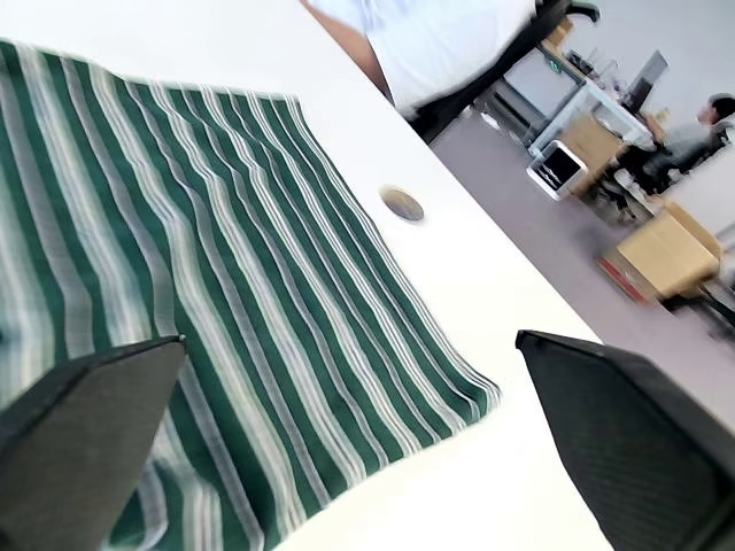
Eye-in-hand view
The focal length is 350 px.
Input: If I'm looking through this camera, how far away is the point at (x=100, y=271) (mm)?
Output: roughly 169 millimetres
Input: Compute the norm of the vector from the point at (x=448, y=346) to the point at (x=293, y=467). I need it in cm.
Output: roughly 15 centimetres
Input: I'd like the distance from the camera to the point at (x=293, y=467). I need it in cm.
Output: roughly 16 centimetres
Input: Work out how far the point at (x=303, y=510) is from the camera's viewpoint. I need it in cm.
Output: roughly 16 centimetres
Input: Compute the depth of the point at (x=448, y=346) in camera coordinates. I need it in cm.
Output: roughly 27 centimetres
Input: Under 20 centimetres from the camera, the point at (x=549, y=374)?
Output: yes
